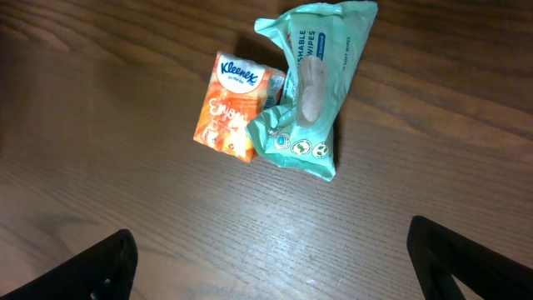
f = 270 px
> Keeping the gripper fixed, which way in the image must the orange Kleenex pack near x=235, y=106 be moved to line up with it: left or right?
(A) right (B) left
A
> Which side of the jaws is the teal wipes packet near x=312, y=92 on in the picture, left or right?
(A) right (B) left
A
